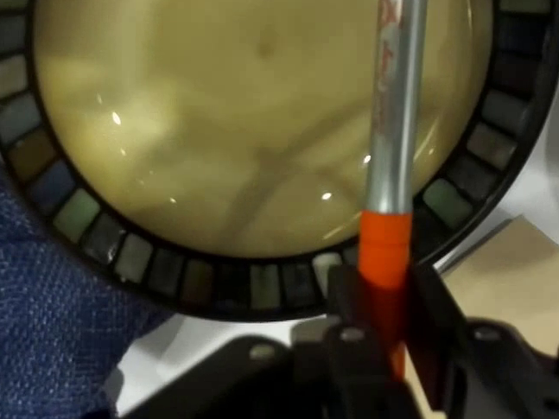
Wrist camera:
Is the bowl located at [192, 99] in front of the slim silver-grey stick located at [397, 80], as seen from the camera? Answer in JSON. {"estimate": false}
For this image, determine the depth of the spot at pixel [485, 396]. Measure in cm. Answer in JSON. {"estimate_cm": 10.8}
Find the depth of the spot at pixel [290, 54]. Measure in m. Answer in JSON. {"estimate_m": 0.267}
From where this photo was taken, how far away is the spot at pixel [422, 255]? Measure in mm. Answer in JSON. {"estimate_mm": 282}
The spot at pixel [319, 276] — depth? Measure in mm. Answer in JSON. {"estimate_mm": 288}
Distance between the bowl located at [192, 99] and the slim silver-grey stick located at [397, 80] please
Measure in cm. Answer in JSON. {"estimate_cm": 13.5}
